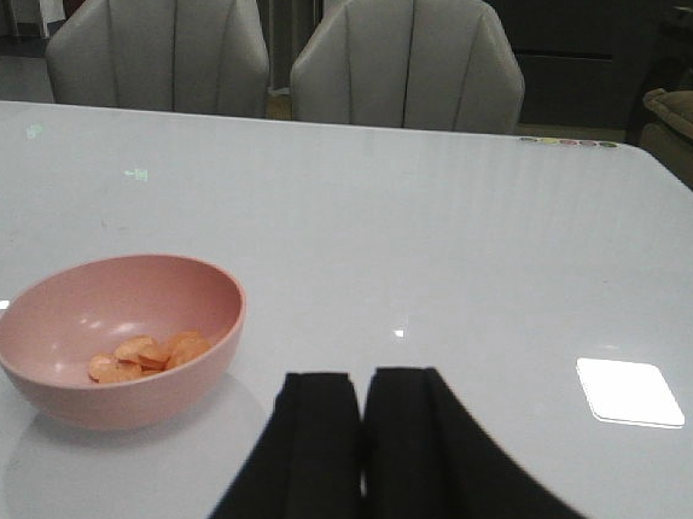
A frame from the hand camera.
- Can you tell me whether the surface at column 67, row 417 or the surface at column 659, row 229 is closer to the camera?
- The surface at column 67, row 417
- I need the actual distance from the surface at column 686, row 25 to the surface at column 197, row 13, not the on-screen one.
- Approx. 148.6 centimetres
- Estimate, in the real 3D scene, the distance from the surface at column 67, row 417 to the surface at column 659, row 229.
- Approx. 57.1 centimetres
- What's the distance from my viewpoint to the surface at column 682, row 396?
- Approx. 38.7 centimetres
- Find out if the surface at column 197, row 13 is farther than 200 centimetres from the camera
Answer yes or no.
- No
